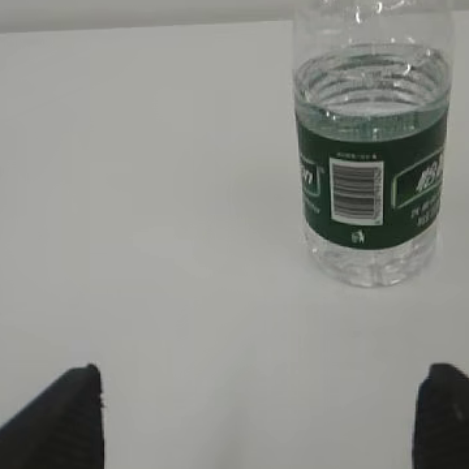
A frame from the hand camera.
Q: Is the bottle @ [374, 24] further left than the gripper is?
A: No
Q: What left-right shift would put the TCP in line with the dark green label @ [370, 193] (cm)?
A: Around 4.9 cm right.
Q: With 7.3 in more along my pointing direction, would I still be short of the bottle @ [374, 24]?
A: No
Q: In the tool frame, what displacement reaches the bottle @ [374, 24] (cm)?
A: Shift 4.3 cm right, 5.5 cm up and 12.7 cm forward.
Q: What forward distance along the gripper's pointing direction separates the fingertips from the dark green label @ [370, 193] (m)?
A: 0.136 m more.
